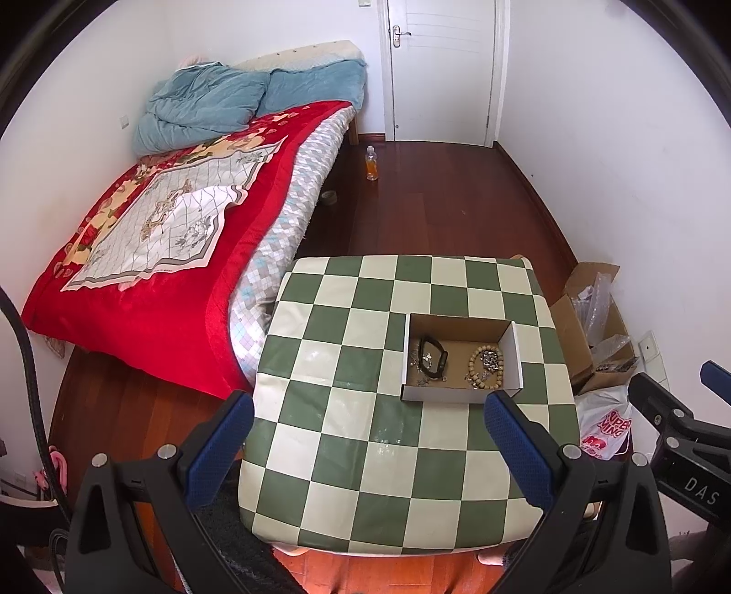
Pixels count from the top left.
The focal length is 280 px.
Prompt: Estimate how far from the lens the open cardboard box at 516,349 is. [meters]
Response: 0.383 meters

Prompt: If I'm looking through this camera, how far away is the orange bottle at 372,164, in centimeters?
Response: 156.1 centimeters

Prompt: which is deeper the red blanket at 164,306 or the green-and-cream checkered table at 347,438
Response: The red blanket

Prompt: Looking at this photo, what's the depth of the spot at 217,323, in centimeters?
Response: 49.1 centimeters

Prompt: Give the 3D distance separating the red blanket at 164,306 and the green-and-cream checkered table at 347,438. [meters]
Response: 0.478 meters

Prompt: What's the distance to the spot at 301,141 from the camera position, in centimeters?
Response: 98.3 centimeters

